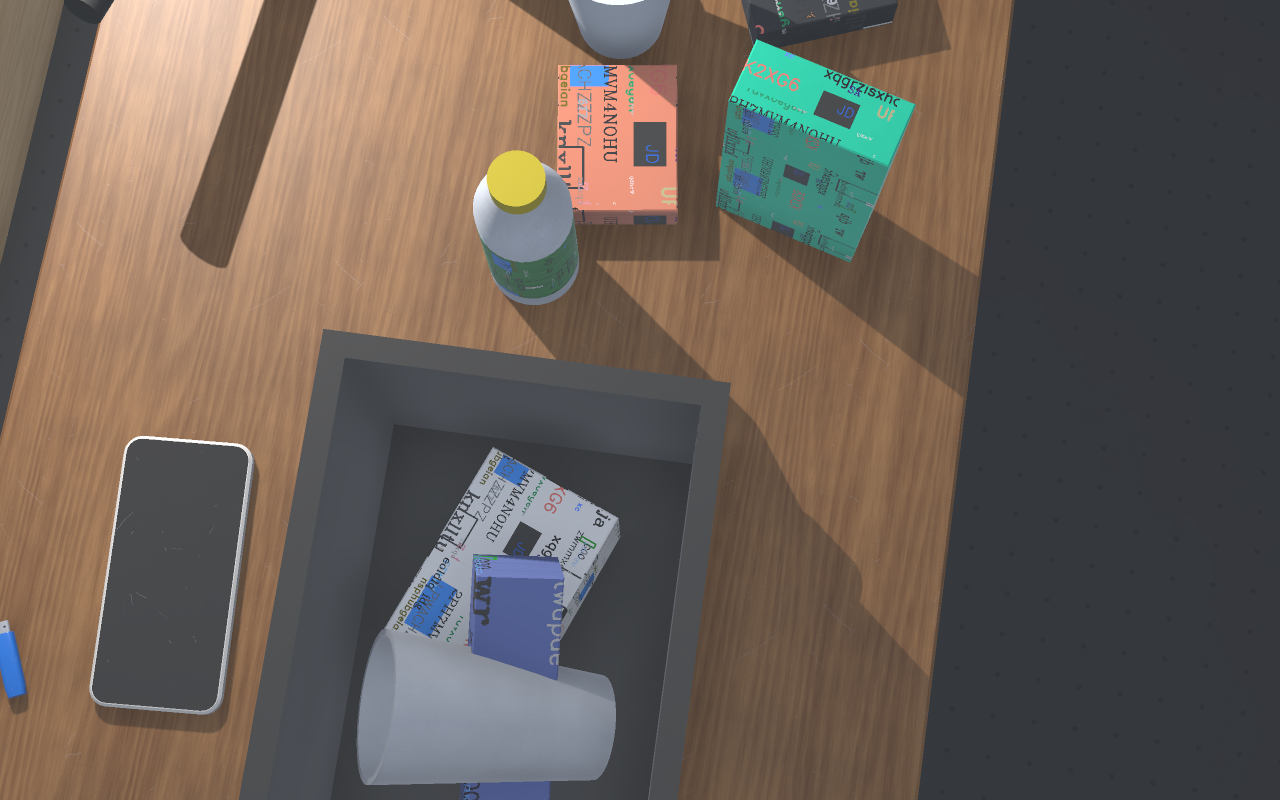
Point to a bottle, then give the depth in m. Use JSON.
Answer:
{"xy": [527, 228], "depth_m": 0.905}

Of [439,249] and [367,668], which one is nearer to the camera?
[367,668]

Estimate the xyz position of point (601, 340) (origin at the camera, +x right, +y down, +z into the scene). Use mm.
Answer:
(-23, -35, 1018)

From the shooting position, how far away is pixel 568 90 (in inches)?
40.25

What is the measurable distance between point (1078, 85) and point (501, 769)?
3.833ft

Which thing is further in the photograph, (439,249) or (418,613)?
(439,249)

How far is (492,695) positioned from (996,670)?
36.00 inches

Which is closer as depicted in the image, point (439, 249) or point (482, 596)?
point (482, 596)

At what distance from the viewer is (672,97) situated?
3.350 feet

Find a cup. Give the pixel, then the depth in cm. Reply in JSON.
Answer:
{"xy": [476, 718], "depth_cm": 82.4}

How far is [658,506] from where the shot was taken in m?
0.994

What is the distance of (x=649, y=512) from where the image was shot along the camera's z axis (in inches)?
39.12

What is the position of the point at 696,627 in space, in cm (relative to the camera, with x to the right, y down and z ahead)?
(2.7, 10.7, 81.4)

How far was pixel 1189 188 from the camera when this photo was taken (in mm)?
1740

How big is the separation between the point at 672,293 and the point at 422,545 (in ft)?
0.680

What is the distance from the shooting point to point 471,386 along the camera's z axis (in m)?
0.868

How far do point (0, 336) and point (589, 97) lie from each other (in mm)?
924

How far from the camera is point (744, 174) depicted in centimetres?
96.1

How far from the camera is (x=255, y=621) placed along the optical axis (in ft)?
3.230
